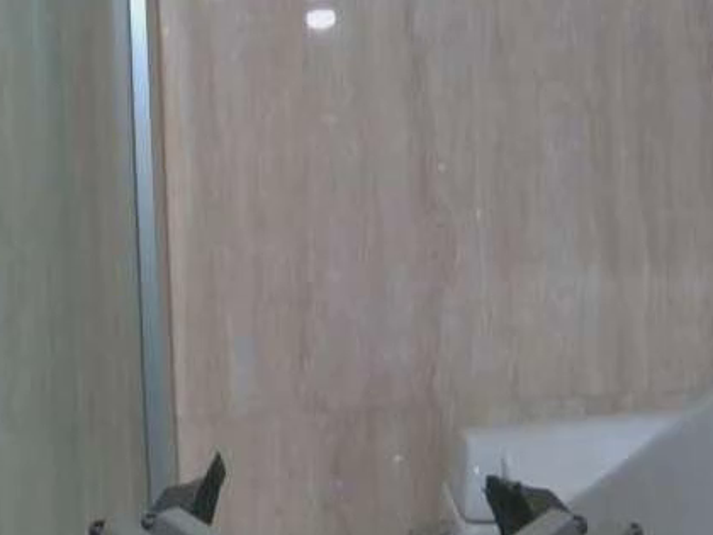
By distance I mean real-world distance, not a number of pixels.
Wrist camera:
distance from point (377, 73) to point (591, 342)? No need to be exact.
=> The Euclidean distance from point (377, 73) to point (591, 342) measures 38 centimetres.
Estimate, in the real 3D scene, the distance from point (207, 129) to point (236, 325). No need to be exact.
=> The direct distance between point (207, 129) and point (236, 325) works out to 20 centimetres.
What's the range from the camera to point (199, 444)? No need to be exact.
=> In camera coordinates, point (199, 444) has a depth of 69 centimetres.
